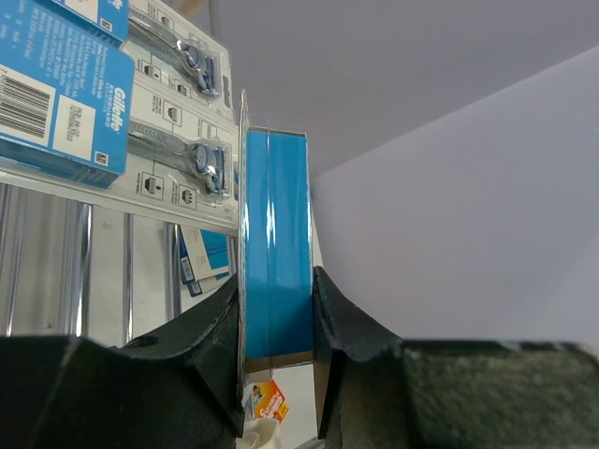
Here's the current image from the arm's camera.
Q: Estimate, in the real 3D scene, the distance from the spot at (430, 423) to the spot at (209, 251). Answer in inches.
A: Looks like 25.1 in.
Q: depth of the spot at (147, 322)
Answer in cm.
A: That's 58.7 cm.
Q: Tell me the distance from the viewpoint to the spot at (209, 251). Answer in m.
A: Depth: 0.645 m.
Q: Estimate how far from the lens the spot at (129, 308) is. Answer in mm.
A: Maybe 567 mm.
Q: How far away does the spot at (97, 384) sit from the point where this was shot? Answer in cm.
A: It's 3.7 cm away.
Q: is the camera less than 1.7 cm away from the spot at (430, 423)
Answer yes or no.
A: No.
